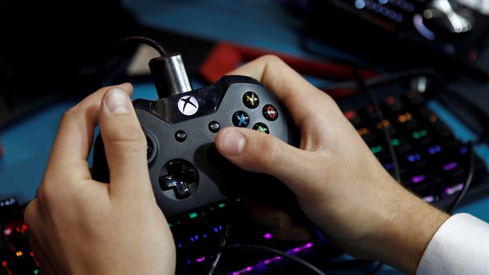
### Planning a pinch grasp on the black game controller at (196, 136): how wide is it? Answer in a sentence.
I'd estimate 0.140 m.

### What's the depth to the black game controller at (196, 136)? Answer in a sentence.
Its depth is about 0.677 m.

